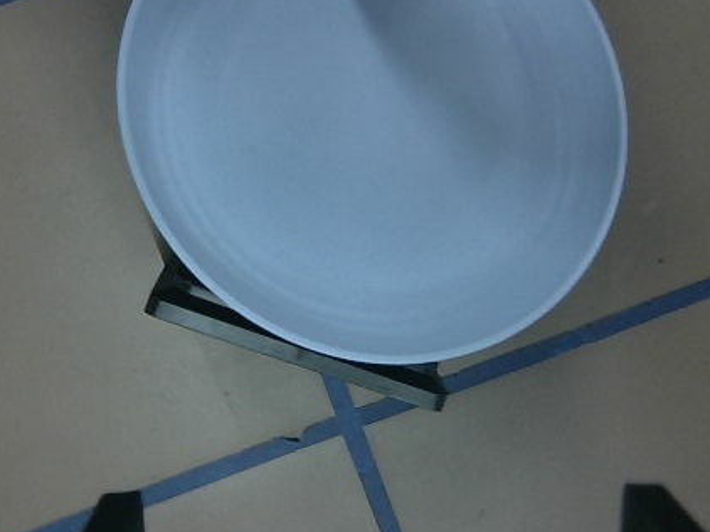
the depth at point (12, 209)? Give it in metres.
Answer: 0.330 m
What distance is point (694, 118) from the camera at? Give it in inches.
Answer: 14.4 in
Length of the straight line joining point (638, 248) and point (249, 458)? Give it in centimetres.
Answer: 20.7 cm
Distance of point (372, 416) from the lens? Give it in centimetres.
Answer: 37.1 cm
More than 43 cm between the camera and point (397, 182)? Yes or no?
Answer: no
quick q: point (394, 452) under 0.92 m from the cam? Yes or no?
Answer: yes
